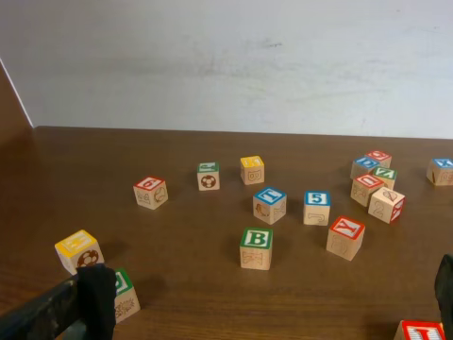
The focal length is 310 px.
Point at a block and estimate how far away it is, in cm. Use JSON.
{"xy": [346, 230], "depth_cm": 32.5}
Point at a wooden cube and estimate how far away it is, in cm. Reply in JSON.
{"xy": [78, 249], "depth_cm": 30.0}
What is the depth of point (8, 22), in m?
0.556
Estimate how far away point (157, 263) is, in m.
0.326
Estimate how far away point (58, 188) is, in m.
0.451
